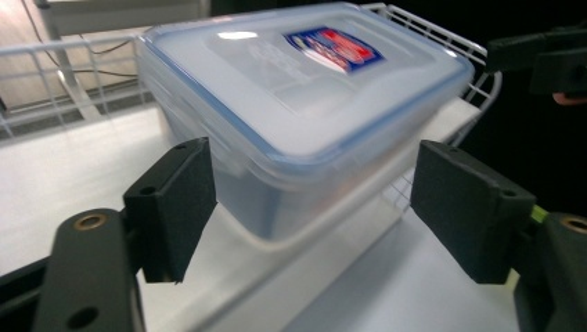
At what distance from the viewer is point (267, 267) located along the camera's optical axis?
0.492 feet

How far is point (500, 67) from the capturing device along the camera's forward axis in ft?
0.806

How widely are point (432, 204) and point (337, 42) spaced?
0.154m

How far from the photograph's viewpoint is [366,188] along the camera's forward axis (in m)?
0.198

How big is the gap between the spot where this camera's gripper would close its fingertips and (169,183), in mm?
49

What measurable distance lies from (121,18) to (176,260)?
1.736 metres

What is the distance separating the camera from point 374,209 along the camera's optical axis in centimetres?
43.8

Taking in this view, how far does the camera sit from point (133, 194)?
0.234 ft

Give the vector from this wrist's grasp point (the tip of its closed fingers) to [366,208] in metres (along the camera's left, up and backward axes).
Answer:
(-0.101, -0.066, -0.330)

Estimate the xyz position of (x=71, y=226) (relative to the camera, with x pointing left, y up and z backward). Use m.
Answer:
(0.050, -0.014, -0.067)

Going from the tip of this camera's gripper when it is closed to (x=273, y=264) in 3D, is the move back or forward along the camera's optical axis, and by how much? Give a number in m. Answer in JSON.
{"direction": "forward", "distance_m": 0.045}

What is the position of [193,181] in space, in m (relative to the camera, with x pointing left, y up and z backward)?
(0.030, -0.005, -0.090)

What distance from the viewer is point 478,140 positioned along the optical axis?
2.100 feet

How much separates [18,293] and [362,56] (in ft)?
0.673

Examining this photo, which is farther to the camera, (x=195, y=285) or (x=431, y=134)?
(x=431, y=134)

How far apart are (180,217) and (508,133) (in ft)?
2.268

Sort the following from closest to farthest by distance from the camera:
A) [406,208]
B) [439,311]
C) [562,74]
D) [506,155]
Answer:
[562,74] < [439,311] < [406,208] < [506,155]

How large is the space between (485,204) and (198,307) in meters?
0.117

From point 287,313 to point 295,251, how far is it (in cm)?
18.6

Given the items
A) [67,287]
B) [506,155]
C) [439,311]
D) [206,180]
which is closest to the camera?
[67,287]

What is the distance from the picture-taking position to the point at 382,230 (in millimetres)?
416

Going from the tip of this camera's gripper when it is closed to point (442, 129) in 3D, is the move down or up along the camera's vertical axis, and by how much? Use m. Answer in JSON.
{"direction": "up", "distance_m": 0.029}

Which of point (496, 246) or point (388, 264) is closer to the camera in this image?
point (496, 246)

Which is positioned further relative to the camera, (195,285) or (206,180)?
(195,285)

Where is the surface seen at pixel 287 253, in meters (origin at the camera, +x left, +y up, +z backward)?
(0.003, -0.046, -0.159)

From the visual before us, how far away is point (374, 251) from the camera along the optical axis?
0.407 m

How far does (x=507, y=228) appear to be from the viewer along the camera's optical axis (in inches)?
2.99
